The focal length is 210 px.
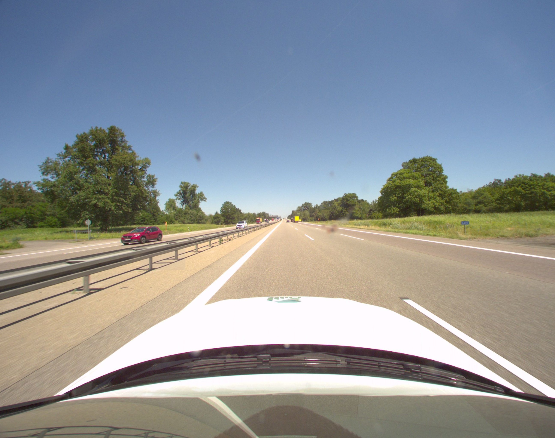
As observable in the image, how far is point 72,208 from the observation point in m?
38.0

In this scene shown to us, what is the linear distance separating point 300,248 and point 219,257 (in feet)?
14.2

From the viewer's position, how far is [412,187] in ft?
161

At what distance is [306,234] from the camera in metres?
20.8

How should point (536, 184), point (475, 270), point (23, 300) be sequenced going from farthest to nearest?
point (536, 184)
point (475, 270)
point (23, 300)

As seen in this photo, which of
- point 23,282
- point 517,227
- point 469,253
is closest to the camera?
point 23,282

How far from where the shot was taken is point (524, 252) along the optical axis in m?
8.98

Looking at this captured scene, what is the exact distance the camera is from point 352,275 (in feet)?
18.4

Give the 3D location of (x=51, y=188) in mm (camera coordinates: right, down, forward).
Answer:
(-41787, -5338, 37740)

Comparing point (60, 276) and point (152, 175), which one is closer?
point (60, 276)

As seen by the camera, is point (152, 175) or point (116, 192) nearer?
point (116, 192)

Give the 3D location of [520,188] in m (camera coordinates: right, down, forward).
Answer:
(81.33, -9.74, 70.52)

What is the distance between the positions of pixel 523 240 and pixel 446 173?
1967 inches

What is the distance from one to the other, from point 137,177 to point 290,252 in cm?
4994

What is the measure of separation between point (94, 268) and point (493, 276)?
9.53m

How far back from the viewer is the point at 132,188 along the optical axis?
4353 cm

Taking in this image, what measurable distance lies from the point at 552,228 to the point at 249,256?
24465 millimetres

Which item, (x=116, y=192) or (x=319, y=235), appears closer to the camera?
(x=319, y=235)

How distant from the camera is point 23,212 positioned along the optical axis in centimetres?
7332

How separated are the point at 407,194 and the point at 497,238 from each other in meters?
36.6

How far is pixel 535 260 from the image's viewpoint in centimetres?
726

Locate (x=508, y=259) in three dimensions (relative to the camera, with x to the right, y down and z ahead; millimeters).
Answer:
(8135, 1483, 7427)

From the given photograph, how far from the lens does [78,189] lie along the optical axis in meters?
38.6
